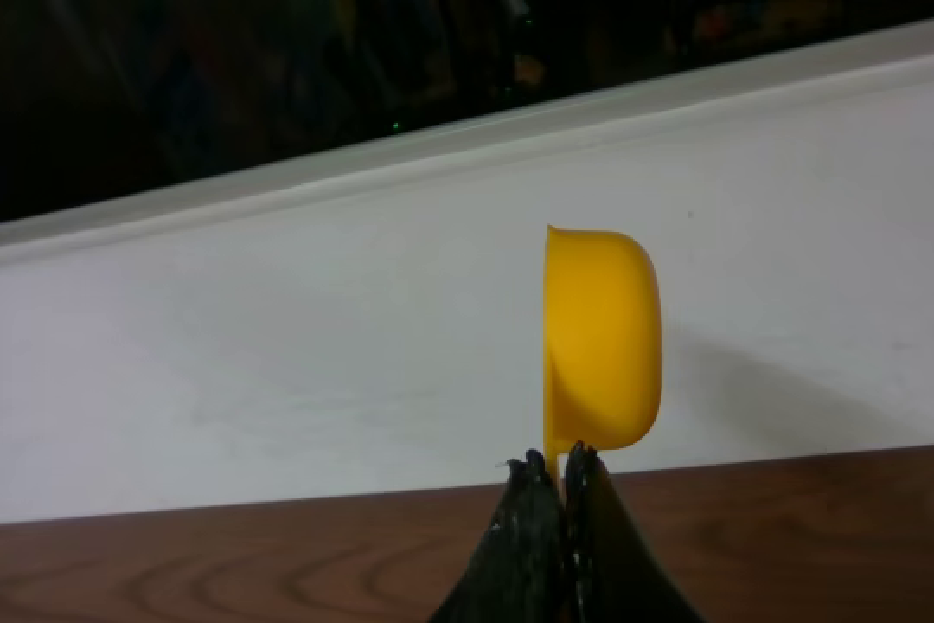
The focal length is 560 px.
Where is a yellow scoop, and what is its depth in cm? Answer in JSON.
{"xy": [602, 310], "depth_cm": 10.4}
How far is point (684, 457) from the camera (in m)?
0.581
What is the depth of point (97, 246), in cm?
49.5
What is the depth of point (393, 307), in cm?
50.5
